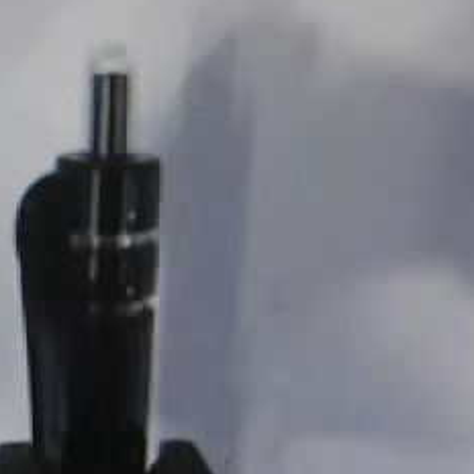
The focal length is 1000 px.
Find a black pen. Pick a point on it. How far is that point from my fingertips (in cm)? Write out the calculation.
Where the fingertips would meet: pixel (88, 472), depth ≈ 12.1 cm
Black pen: pixel (99, 311), depth ≈ 10.4 cm
Ahead = object depth − fingertip depth = 10.4 − 12.1 = -1.7 cm
Right of the fingertips ≈ 0.1 cm
Down from the fingertips ≈ -2.0 cm
Total distance = √(ahead² + right² + down²) = √((-1.7)² + 0.1² + (-2.0)²) = 2.6 cm
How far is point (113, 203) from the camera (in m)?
0.10
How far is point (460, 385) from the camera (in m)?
0.14
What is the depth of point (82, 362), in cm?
10.5
